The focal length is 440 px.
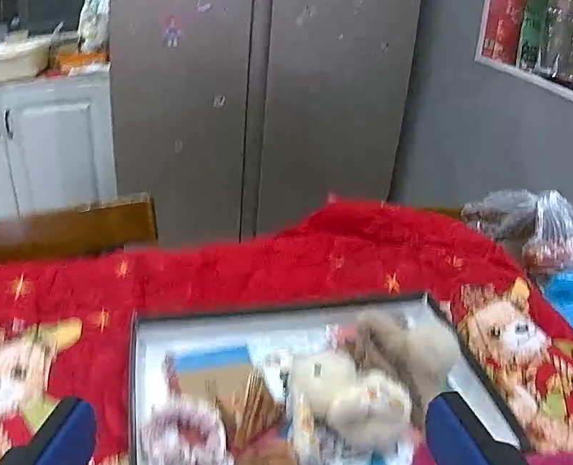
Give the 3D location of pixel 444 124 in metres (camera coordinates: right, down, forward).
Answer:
(0.473, -0.328, 1.246)

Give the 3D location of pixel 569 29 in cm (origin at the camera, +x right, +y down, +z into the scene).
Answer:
(69.3, -51.0, 83.8)

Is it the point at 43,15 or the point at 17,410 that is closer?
the point at 17,410

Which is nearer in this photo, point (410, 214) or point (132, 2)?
point (410, 214)

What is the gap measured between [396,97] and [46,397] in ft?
4.190

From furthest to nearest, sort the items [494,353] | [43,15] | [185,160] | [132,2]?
[43,15] → [185,160] → [132,2] → [494,353]

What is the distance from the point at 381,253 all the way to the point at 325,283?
0.344ft

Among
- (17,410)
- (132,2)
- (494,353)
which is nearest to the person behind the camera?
(17,410)

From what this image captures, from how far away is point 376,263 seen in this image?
22.08 inches

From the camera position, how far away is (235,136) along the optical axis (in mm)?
1276

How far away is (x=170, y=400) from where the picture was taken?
13.60 inches

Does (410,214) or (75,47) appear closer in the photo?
(410,214)

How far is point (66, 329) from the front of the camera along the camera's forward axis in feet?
1.341

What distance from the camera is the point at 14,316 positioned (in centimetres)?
41.0

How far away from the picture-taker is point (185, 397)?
0.352 metres

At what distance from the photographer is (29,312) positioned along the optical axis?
42.0 centimetres

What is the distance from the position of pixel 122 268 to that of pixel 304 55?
915 millimetres

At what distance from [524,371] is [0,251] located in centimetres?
72.4

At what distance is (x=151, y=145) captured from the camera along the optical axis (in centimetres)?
122.5

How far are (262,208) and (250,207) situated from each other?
0.130ft

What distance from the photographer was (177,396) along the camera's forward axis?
35.1 cm

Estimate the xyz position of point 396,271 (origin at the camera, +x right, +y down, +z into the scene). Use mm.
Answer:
(141, 48, 550)

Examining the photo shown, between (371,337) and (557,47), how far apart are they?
0.945m
